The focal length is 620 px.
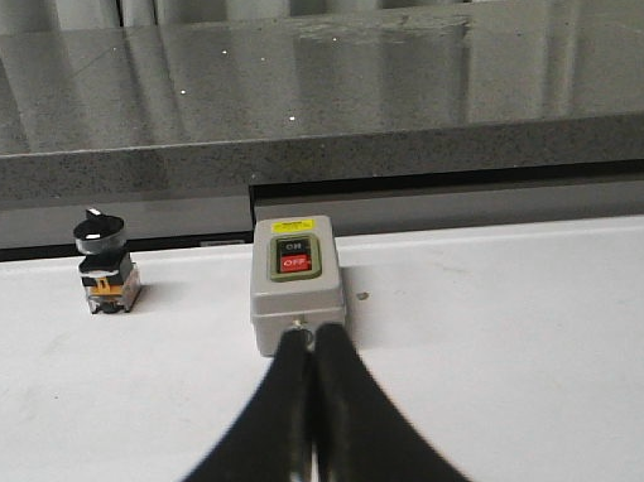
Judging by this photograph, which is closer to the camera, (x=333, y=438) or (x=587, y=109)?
(x=333, y=438)

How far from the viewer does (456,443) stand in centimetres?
33.8

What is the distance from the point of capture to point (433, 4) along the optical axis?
104.9cm

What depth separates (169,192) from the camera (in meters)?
0.515

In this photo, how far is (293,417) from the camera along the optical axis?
8.3cm

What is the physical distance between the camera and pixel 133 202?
51.8 cm

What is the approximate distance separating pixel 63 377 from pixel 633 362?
1.149 ft

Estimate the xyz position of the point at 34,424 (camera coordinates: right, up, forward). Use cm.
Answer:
(-16.6, -10.6, 36.5)

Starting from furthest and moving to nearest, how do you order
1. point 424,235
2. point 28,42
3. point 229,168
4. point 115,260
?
point 28,42
point 424,235
point 229,168
point 115,260

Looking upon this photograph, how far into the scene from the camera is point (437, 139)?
496mm

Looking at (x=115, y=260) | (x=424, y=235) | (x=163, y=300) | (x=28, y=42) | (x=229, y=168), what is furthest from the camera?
(x=28, y=42)

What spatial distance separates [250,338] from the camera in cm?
42.5

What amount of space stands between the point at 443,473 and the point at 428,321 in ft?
1.201

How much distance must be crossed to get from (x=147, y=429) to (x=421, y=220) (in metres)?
0.292

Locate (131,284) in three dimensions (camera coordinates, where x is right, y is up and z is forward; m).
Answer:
(-0.141, -0.032, 0.461)

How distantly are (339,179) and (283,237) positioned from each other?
11.9 centimetres

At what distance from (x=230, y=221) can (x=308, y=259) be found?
0.146 meters

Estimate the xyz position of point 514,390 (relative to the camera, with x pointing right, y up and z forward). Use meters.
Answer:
(0.111, -0.086, 0.369)

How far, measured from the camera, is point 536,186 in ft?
1.746

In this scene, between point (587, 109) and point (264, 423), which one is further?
point (587, 109)

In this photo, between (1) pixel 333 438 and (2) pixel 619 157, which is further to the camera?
(2) pixel 619 157

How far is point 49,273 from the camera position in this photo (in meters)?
0.513

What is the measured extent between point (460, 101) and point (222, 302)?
0.274 meters
